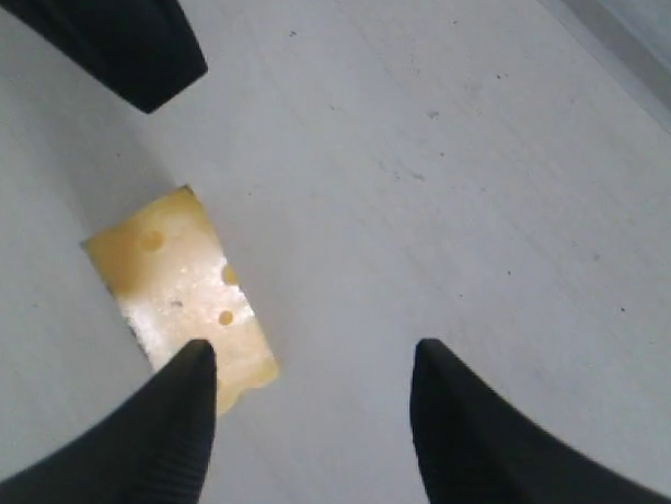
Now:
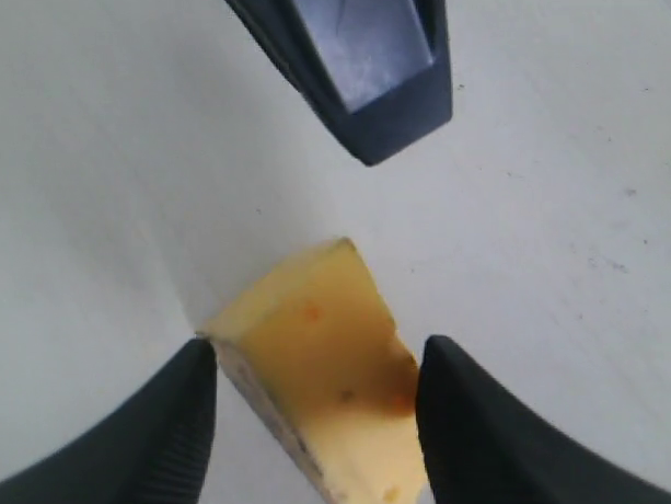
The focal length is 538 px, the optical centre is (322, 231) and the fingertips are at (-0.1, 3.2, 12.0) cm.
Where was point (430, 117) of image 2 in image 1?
[187, 72]
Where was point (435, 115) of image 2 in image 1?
[191, 70]
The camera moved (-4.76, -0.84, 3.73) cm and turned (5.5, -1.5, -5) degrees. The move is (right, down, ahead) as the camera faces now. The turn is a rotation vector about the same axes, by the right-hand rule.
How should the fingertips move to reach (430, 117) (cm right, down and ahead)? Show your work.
Same point in image 1: (187, 72)
Lens distortion: small
Without the rotation = (187, 72) rotated by (-5.5, 1.5, 5) degrees = (217, 117)
Shift in x = 217 - 430 = -213 px
Pixels from centre = 217 - 322 = -105 px
Depth = (focal length × move right - pixels from centre × move ahead) / shift = (538 × (-4.76) - (-105) × 3.73) / (-213) = (-2560.88 - (-391.65)) / (-213) = -2169.23 / (-213) = 10.2 cm
Right of the camera = (x - centre x) × depth / focal length = (430 - 322) × 10.2 / 538 = 2.0 cm
Down from the camera = (y - centre y) × depth / focal length = (117 - 231) × 10.2 / 538 = -2.2 cm
From the fingertips = (right, down, depth) - fingertips = (2.0, -2.2, 10.2) - (-0.1, 3.2, 12.0) = (2.1, -5.4, -1.8) cm
Would closing now pinch that exact spot? no
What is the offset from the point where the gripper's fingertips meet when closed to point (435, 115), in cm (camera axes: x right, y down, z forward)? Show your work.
Same point in image 1: (191, 70)
Lens distortion: small
Without the rotation = (191, 70) rotated by (-5.5, 1.5, 5) degrees = (221, 116)
Shift in x = 221 - 435 = -214 px
Pixels from centre = 221 - 322 = -101 px
Depth = (focal length × move right - pixels from centre × move ahead) / shift = (538 × (-4.76) - (-101) × 3.73) / (-214) = (-2560.88 - (-376.73)) / (-214) = -2184.15 / (-214) = 10.2 cm
Right of the camera = (x - centre x) × depth / focal length = (435 - 322) × 10.2 / 538 = 2.1 cm
Down from the camera = (y - centre y) × depth / focal length = (115 - 231) × 10.2 / 538 = -2.2 cm
From the fingertips = (right, down, depth) - fingertips = (2.1, -2.2, 10.2) - (-0.1, 3.2, 12.0) = (2.2, -5.4, -1.8) cm
Would closing now pinch that exact spot? no
